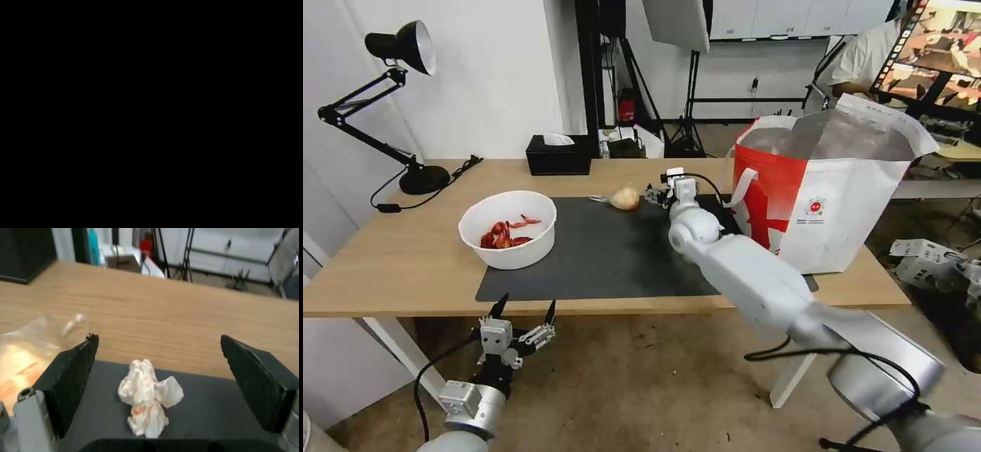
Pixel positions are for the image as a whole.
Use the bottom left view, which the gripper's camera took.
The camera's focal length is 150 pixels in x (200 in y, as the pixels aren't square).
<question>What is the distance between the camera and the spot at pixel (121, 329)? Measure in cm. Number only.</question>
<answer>25</answer>
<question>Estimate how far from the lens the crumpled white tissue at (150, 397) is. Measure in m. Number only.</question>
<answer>0.16</answer>
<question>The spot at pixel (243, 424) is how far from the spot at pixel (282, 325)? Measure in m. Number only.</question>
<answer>0.25</answer>
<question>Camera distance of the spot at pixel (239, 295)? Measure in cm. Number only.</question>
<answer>39</answer>
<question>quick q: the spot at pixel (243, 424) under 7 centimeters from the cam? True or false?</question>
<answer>False.</answer>
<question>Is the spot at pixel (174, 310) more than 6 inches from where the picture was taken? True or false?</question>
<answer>True.</answer>
